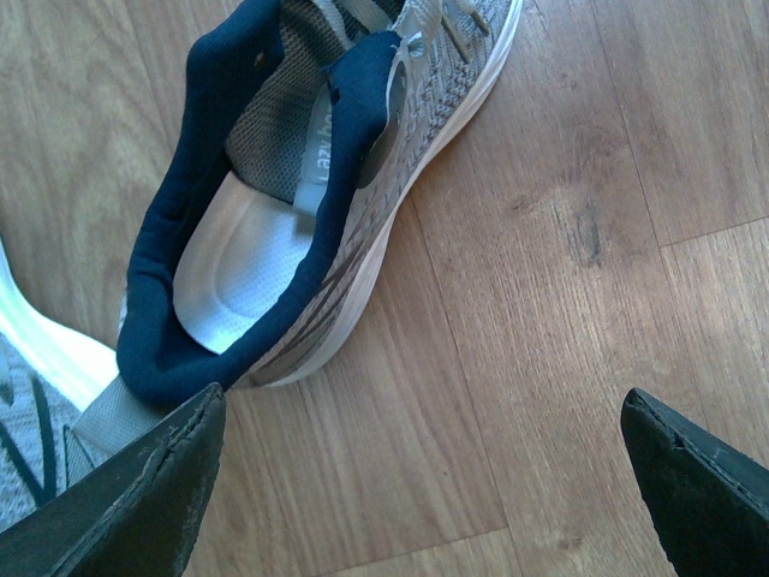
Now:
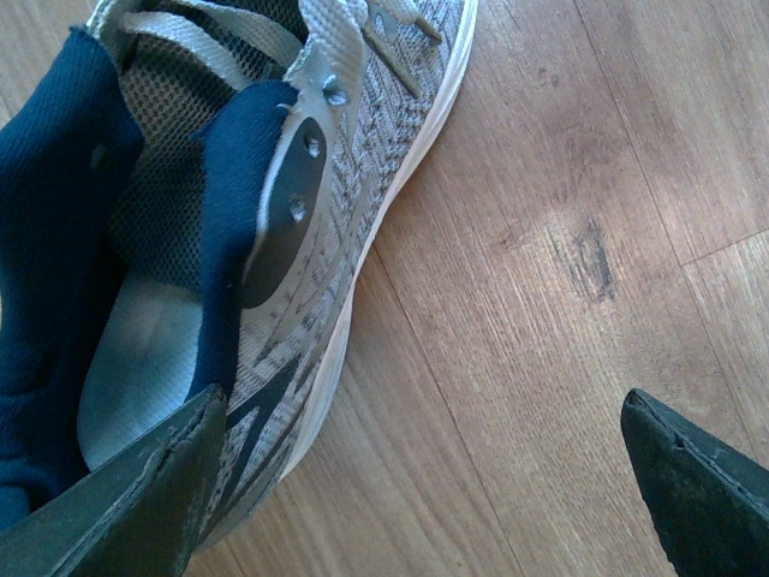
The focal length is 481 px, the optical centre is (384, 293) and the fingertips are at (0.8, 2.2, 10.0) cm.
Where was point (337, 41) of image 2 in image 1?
[426, 7]
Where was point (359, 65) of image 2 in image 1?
[436, 28]
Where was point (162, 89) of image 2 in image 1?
[292, 39]
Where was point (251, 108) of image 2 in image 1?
[373, 47]
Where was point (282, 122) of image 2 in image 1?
[393, 57]
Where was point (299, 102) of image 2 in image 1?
[400, 47]
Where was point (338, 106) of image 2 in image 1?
[415, 58]
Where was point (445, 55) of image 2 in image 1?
[489, 47]
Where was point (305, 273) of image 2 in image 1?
[385, 173]
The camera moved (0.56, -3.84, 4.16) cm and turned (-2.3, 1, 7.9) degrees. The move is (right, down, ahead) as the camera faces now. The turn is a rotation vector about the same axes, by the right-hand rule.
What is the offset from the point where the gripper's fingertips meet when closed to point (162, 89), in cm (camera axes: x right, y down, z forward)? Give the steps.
Match in image 1: (292, 39)
Lens distortion: small
Corrected for the turn = (292, 39) rotated by (2.3, -1, -7.9) degrees = (245, 29)
Shift in x = 245 - 162 = 83 px
Pixels from centre = 245 - 384 = -139 px
Depth = (focal length · move right - pixels from centre · move ahead) / shift = (481 · 0.56 - (-139) · 4.16) / 83 = (269.36 - (-578.24)) / 83 = 847.6 / 83 = 10.2 cm
Right of the camera = (x - centre x) · depth / focal length = (162 - 384) · 10.2 / 481 = -4.7 cm
Down from the camera = (y - centre y) · depth / focal length = (89 - 293) · 10.2 / 481 = -4.3 cm
Offset = (right, down, depth) - fingertips = (-4.7, -4.3, 10.2) - (0.8, 2.2, 10.0) = (-5.5, -6.5, 0.2) cm
Would closing now pinch that exact spot? no
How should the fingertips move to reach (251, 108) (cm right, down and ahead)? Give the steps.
Match in image 1: (373, 47)
Lens distortion: small
Corrected for the turn = (373, 47) rotated by (2.3, -1, -7.9) degrees = (328, 26)
Shift in y = 26 - 108 = -82 px
Pixels from centre = 26 - 293 = -267 px
Depth = (focal length · move down - pixels from centre · move ahead) / shift = (481 · (-3.84) - (-267) · 4.16) / (-82) = (-1847.04 - (-1110.72)) / (-82) = -736.32 / (-82) = 9.0 cm
Right of the camera = (x - centre x) · depth / focal length = (251 - 384) · 9.0 / 481 = -2.5 cm
Down from the camera = (y - centre y) · depth / focal length = (108 - 293) · 9.0 / 481 = -3.5 cm
Offset = (right, down, depth) - fingertips = (-2.5, -3.5, 9.0) - (0.8, 2.2, 10.0) = (-3.3, -5.7, -1.0) cm
Would closing now pinch that exact spot? no
